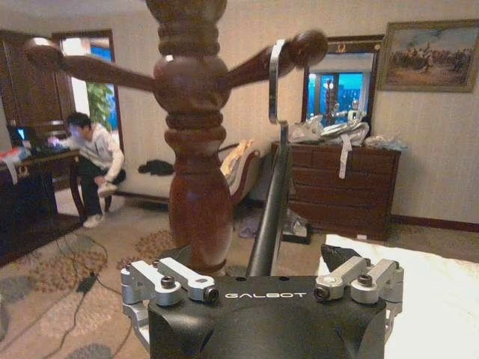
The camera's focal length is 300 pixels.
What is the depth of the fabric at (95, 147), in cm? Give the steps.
Physical span ≈ 34.3 cm
Opposite edges: (88, 158), (108, 132)
Apparent span = √((108 − 88)² + (158 − 132)²) = 33 px
Distance = focal length × physical span ÷ apparent span = 300 × 34.3 ÷ 33 = 311.8 cm
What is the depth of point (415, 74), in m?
2.86
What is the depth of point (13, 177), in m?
2.33
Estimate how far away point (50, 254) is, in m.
2.56
